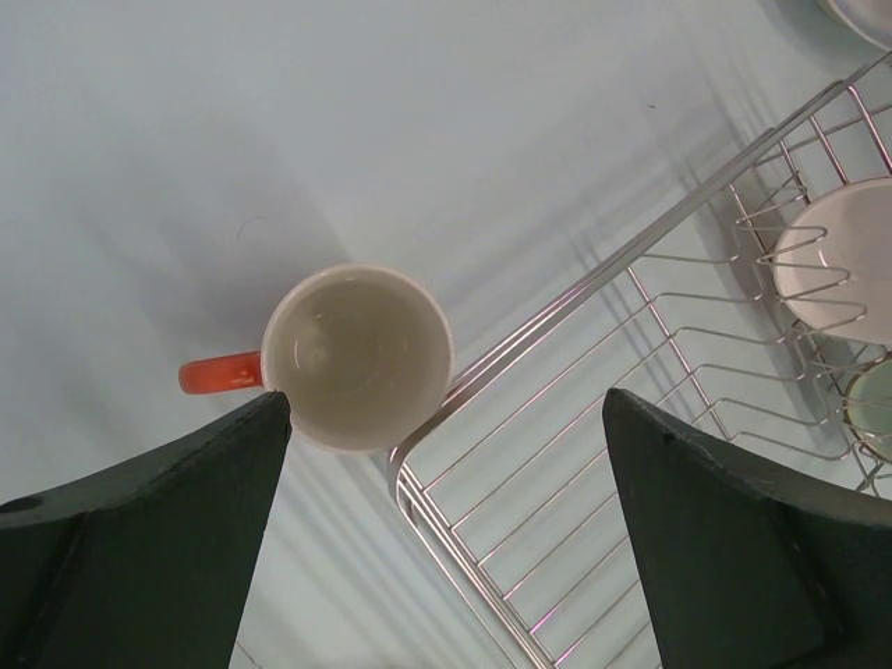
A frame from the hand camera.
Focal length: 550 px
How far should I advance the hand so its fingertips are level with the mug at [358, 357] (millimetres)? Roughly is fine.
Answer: 115 mm more.
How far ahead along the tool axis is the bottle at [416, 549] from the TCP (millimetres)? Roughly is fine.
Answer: I can't tell, because I don't see any bottle.
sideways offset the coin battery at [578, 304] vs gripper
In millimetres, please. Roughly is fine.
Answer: The camera can't see the coin battery from here.
